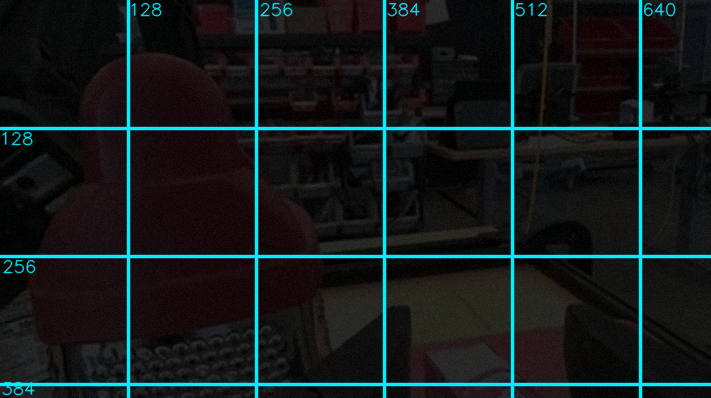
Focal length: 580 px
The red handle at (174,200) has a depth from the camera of 15 centimetres.
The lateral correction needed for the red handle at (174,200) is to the left.
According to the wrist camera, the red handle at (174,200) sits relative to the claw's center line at 1 centimetre up.
